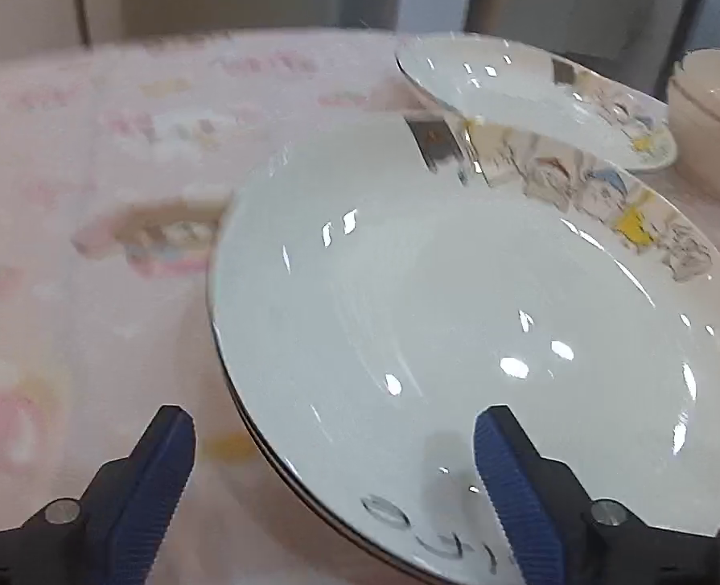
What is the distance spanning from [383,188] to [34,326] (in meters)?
0.152

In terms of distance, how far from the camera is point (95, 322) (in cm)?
16.5

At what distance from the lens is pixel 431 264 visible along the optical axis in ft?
0.621

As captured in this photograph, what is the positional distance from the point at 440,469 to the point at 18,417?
5.37 inches

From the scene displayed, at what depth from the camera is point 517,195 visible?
0.723 feet

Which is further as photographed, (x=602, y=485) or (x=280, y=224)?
(x=280, y=224)

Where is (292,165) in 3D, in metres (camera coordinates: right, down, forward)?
(-0.025, -0.047, 0.177)

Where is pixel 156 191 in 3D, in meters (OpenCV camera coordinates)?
(-0.098, -0.049, 0.221)

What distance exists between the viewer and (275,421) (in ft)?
0.358

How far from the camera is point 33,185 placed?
21.7cm

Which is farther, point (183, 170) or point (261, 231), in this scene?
point (183, 170)

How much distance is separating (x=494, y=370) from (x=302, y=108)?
0.212 meters

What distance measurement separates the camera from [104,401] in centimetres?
14.4

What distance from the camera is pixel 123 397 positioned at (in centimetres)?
14.6

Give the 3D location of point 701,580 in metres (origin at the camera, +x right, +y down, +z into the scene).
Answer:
(0.057, 0.047, 0.056)

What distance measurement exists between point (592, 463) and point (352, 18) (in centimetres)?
173.0

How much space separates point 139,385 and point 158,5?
113.4cm

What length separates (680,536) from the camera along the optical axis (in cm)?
6.6

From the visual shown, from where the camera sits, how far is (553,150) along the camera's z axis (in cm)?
21.9

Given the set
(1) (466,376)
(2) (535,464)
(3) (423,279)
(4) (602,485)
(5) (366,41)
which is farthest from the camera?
(5) (366,41)

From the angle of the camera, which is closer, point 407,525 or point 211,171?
point 407,525

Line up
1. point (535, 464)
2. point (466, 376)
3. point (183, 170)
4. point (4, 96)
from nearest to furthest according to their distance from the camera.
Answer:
point (535, 464), point (466, 376), point (183, 170), point (4, 96)

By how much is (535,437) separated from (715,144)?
0.883 ft
